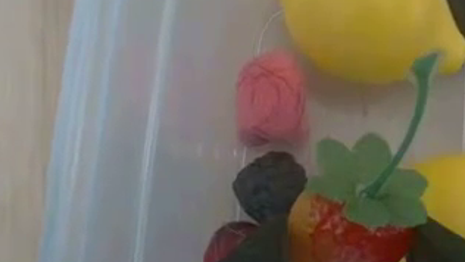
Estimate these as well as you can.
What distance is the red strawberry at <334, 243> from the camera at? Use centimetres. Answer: The camera is 9.9 centimetres from the red strawberry at <334, 243>.
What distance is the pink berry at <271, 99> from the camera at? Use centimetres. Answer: The camera is 14.5 centimetres from the pink berry at <271, 99>.
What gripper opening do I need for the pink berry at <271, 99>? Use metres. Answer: About 0.021 metres.
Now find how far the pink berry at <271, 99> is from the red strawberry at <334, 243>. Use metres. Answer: 0.061 metres
